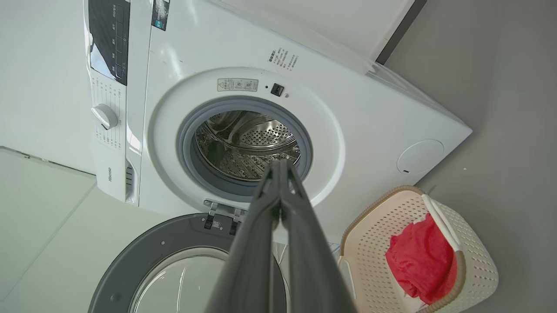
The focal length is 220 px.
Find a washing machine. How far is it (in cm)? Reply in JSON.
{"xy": [219, 99], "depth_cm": 45.6}
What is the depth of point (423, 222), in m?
0.492
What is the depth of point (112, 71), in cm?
41.2
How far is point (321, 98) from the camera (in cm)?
43.0
